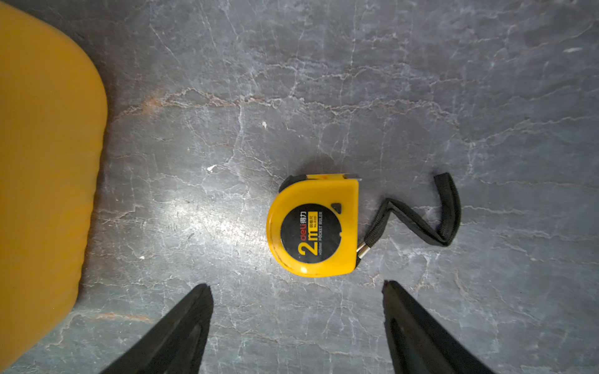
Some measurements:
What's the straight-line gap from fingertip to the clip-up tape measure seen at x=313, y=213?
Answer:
4.3 cm
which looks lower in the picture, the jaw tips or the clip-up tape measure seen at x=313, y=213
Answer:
the jaw tips
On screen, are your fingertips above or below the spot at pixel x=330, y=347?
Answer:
above
